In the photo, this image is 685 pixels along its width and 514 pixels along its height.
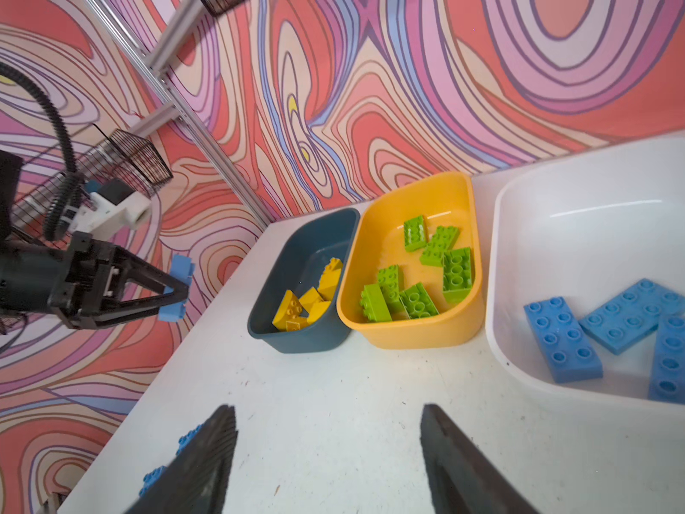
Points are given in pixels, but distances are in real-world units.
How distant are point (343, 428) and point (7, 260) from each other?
343mm

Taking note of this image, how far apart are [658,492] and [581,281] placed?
0.159m

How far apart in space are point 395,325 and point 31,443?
0.714 meters

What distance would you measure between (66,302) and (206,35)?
1.923 feet

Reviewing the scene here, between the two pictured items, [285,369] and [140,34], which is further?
[140,34]

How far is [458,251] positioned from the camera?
374mm

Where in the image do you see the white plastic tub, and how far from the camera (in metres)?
(596,178), 0.321 metres

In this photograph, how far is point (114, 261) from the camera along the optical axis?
0.854ft

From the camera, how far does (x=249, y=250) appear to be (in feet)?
2.865

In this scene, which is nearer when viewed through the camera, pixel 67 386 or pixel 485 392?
pixel 485 392

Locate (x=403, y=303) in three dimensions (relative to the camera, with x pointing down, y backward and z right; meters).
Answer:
(0.053, -0.358, 0.073)

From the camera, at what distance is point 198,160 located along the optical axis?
2.508 ft

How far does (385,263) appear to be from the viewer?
1.511ft

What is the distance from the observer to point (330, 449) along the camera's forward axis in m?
0.309

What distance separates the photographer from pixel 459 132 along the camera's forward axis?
503 millimetres

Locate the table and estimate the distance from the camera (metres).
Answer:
(330, 364), 0.385 metres

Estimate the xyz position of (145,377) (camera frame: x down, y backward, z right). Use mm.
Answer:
(263, -644, -462)

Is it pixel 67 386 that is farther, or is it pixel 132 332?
pixel 132 332

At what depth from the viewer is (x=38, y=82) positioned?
52.6 cm
